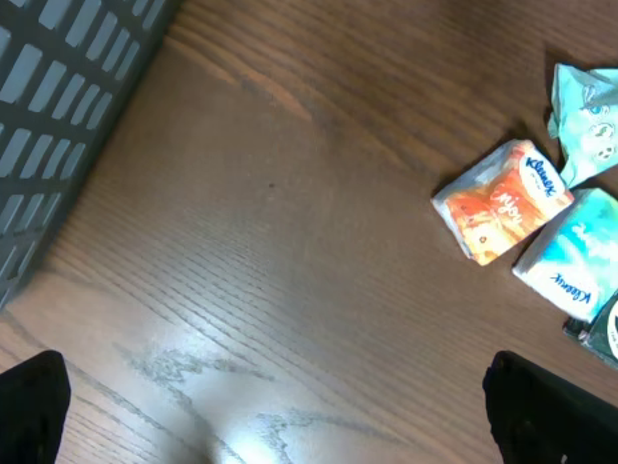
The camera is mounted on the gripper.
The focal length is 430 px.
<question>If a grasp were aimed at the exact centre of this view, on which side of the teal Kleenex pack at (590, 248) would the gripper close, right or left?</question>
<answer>left</answer>
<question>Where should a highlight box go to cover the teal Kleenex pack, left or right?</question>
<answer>right</answer>
